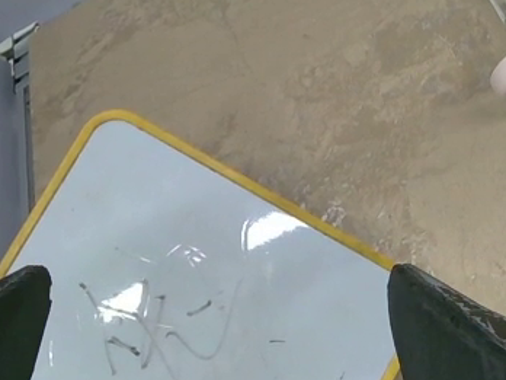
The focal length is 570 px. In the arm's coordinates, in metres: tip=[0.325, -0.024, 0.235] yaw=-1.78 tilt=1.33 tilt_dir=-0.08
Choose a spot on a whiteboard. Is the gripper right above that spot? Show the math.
Whiteboard: pixel (217, 353)
Spot straight below the gripper: (406, 377)
Offset right in the picture ≈ -0.081 m
Offset up in the picture ≈ 0.008 m
Picture right, in the arm's axes = (cos(yaw), sin(yaw)) = (cos(-1.78), sin(-1.78)) = (-0.208, -0.978)
Picture up, in the arm's axes = (-sin(yaw), cos(yaw)) = (0.978, -0.208)
Move = offset right × picture right + offset up × picture up = -0.081 × (-0.208, -0.978) + 0.008 × (0.978, -0.208) = (0.025, 0.078) m
Goal = tip + move = (0.325, -0.024) + (0.025, 0.078) = (0.350, 0.054) m
Length of the move = √(0.025² + 0.078²) = 0.082 m
Lined up (within 0.02 m)? 0.082 ≥ 0.02, so no
